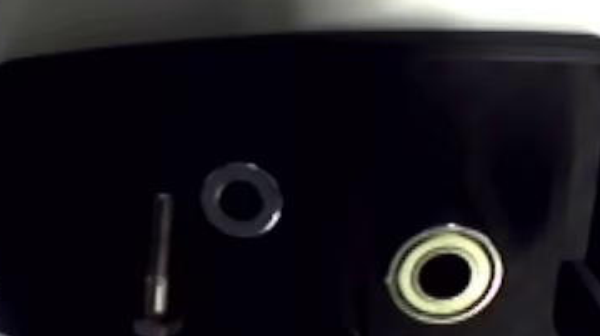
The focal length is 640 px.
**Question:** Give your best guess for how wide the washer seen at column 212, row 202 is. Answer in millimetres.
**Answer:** 24 millimeters

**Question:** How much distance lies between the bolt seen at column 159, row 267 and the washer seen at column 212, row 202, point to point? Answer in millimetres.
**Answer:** 26 millimeters

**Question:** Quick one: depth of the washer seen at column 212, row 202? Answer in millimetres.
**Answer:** 183 millimeters

